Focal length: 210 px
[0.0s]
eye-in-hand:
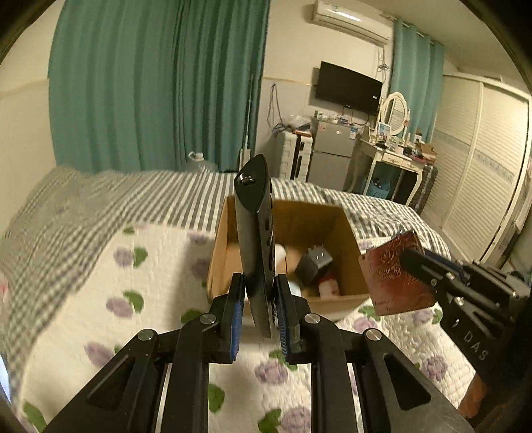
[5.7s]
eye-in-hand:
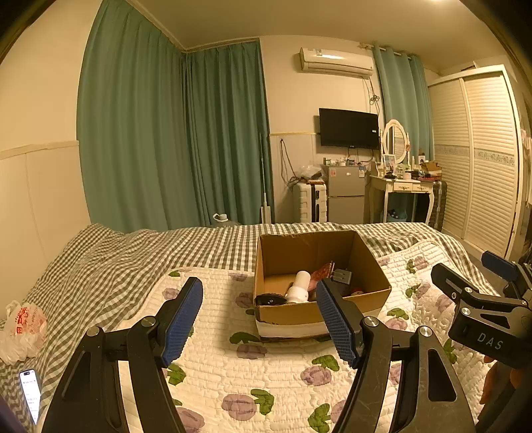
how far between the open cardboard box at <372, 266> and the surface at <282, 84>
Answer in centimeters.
230.7cm.

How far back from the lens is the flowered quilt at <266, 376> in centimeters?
24.7cm.

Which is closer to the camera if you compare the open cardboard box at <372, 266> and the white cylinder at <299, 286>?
The open cardboard box.

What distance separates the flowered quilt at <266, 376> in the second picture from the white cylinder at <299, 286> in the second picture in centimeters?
18.6cm.

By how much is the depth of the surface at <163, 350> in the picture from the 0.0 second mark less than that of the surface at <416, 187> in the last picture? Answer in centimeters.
160.6cm.

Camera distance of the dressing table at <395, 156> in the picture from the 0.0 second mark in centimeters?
160.4cm.

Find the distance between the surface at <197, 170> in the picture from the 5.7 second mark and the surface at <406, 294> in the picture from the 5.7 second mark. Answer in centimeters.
232.1cm.

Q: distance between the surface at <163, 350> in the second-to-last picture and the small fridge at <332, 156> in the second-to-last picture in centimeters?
199.0cm.

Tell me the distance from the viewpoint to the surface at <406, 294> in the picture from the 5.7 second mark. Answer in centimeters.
34.8cm.

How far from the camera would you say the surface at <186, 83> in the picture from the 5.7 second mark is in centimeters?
187.6cm.

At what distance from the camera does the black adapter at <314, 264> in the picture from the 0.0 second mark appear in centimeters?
31.6cm.

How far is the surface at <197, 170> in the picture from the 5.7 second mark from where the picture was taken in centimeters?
225.5cm.

